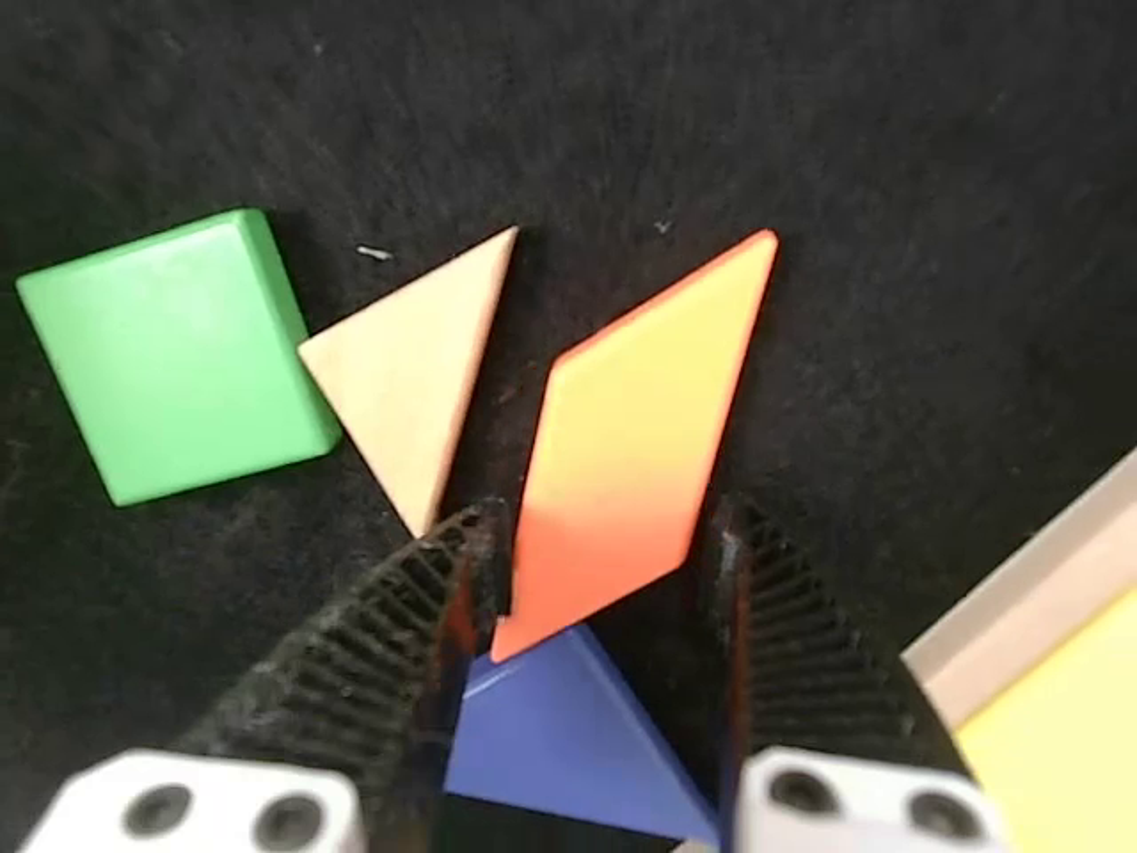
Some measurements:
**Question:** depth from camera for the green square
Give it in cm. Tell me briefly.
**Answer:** The distance between the lens and the green square is 11.2 cm.

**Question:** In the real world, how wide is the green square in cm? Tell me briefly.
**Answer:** The breadth of the green square is about 3.6 cm.

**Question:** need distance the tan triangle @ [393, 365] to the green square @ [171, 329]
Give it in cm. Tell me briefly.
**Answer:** As the crow flies, the tan triangle @ [393, 365] to the green square @ [171, 329] is 3.1 cm.

